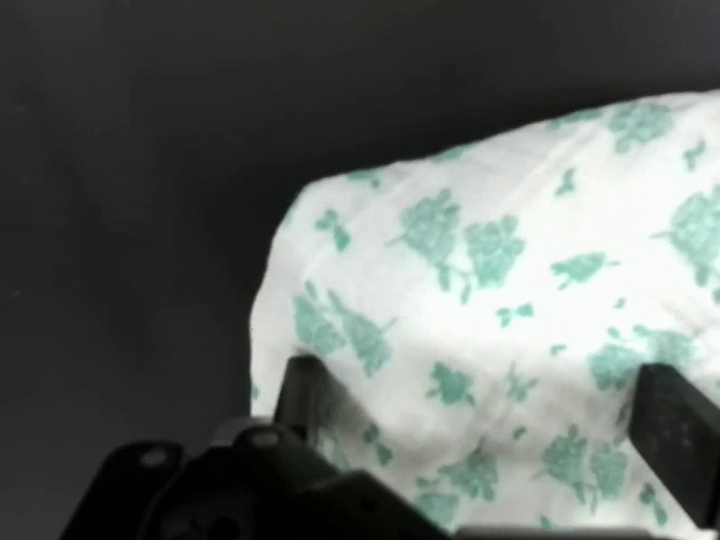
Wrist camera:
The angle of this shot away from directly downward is 20°.
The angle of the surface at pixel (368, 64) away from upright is 90°.
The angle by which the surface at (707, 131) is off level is 36°.
